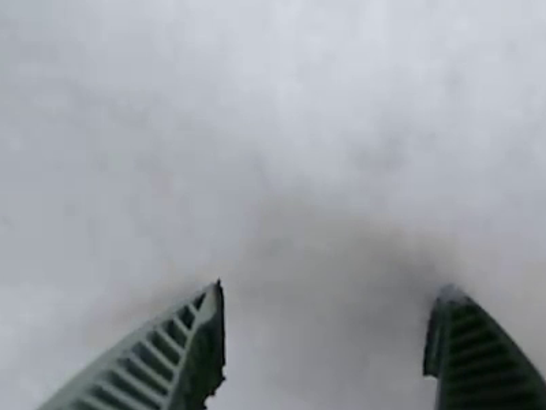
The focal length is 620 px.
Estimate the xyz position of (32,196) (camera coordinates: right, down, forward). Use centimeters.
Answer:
(-4.8, -0.2, 12.3)

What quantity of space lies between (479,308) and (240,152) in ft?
0.175

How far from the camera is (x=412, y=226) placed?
0.410 feet

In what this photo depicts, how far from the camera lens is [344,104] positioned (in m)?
0.119

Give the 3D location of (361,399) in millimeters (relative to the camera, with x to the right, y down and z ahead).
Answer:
(19, 42, 136)

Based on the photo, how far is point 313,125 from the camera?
4.71 inches

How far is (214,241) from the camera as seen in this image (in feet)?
0.412

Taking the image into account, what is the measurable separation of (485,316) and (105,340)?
7.5 centimetres

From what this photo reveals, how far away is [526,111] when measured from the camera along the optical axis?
120 mm

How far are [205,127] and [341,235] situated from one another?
0.114ft

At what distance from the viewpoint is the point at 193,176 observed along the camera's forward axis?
122 millimetres

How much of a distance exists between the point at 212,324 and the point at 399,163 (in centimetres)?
4.7

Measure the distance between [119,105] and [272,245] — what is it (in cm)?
4.1

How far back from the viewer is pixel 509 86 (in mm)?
119

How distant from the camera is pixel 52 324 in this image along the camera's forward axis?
13.0cm

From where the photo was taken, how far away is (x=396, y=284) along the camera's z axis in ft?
0.421

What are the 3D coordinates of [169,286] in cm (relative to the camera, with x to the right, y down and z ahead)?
(-2.1, 1.7, 12.8)
